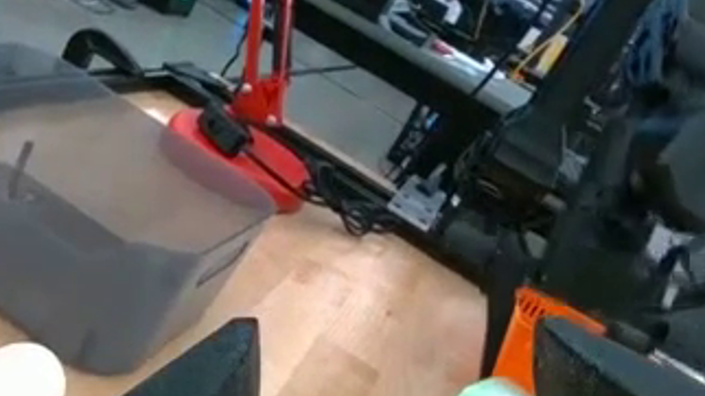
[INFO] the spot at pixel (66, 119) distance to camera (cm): 44.7
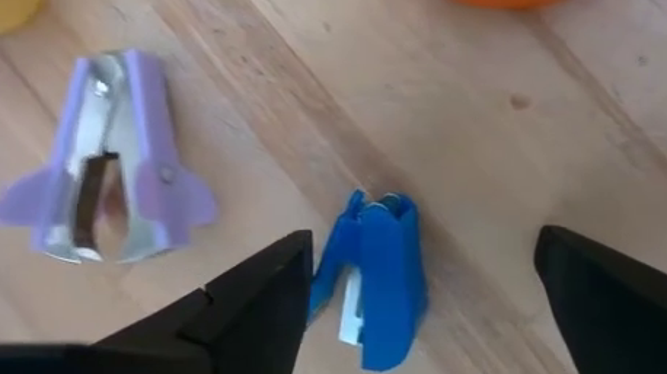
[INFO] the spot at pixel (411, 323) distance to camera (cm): 10.0
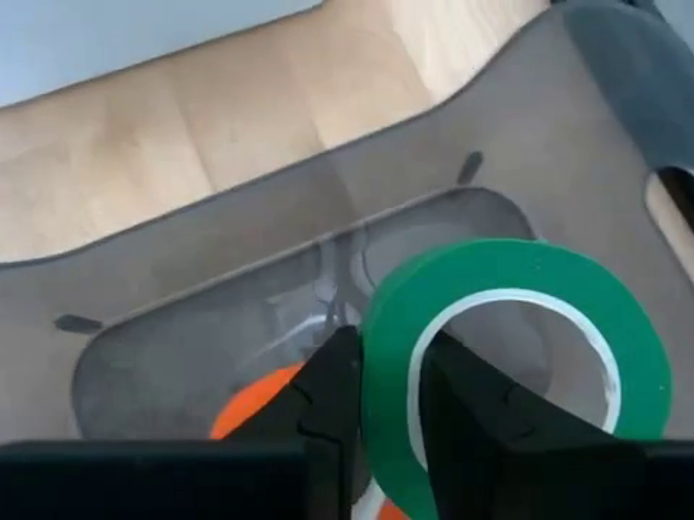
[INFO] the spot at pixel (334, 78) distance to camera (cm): 19.1
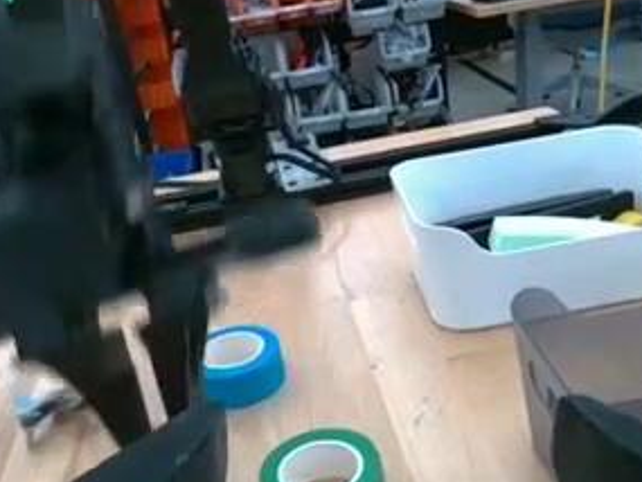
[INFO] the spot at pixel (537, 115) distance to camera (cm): 85.1
